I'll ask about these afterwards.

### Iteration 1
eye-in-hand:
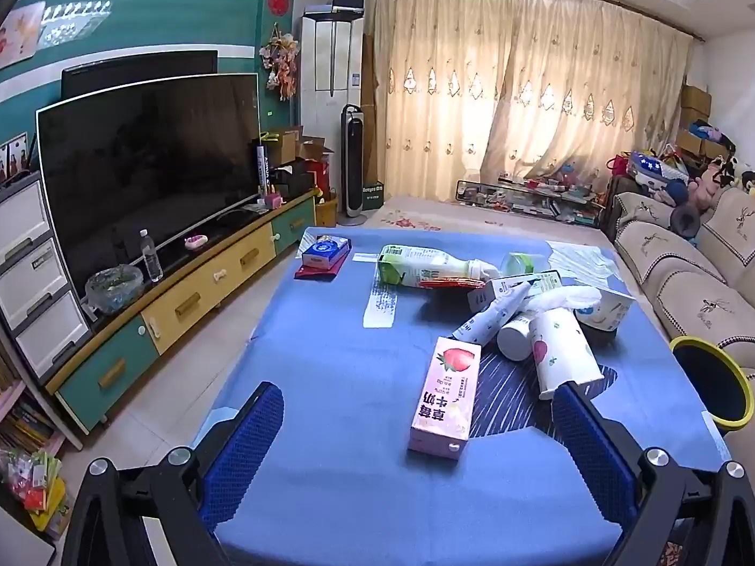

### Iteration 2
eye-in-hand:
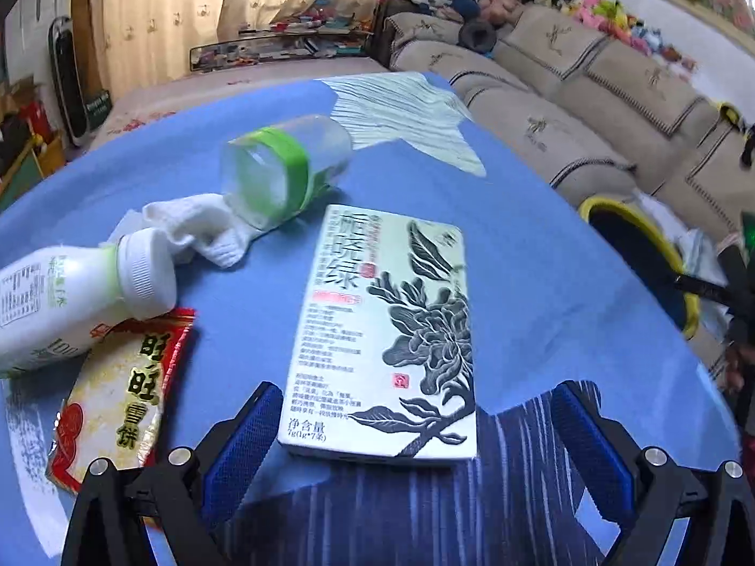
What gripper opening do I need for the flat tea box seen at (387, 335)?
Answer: ~0.069 m
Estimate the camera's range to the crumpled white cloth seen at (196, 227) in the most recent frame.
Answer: ~0.137 m
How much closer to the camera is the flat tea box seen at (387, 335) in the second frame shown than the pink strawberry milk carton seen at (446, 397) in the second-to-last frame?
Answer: 0.162 m
